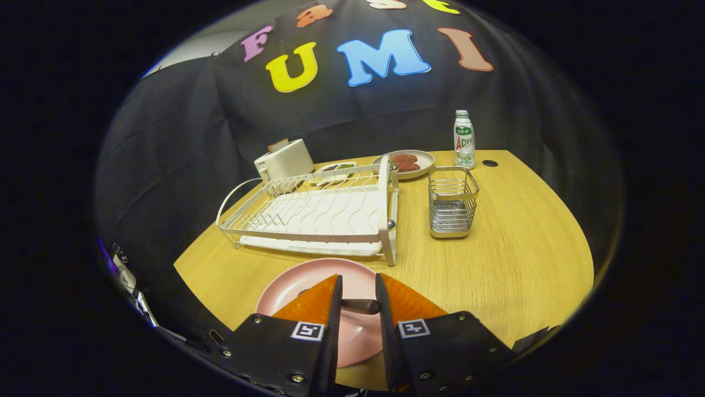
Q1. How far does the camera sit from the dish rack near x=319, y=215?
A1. around 39.9cm

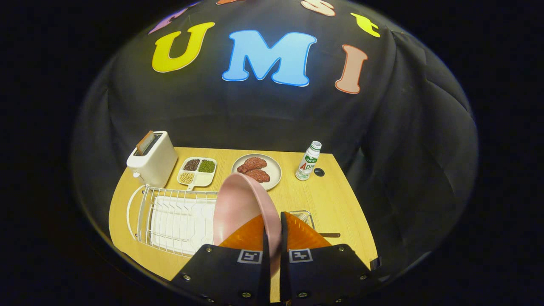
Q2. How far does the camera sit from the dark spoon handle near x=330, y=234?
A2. around 36.1cm

